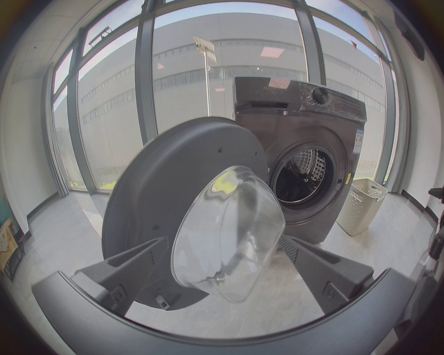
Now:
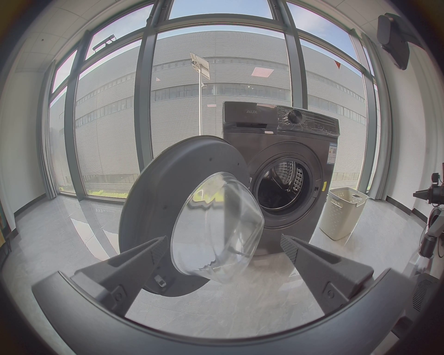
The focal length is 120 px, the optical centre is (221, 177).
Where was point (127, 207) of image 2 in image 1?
[106, 229]
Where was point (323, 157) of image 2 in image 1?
[349, 145]
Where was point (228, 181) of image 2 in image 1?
[244, 178]
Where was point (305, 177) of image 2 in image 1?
[329, 167]
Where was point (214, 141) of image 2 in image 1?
[224, 124]
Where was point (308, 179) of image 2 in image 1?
[332, 170]
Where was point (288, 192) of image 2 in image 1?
[306, 182]
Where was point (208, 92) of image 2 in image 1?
[215, 76]
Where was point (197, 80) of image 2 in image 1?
[203, 64]
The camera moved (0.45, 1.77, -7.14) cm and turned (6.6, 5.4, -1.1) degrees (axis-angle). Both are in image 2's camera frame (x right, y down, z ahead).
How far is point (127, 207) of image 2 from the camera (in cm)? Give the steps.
Same point in image 1: (106, 229)
Lens distortion: too large to triangulate
Estimated depth ≈ 14.1 cm
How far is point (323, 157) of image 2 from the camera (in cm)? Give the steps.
Same point in image 1: (349, 145)
Lens distortion: too large to triangulate
Estimated depth ≈ 46.5 cm
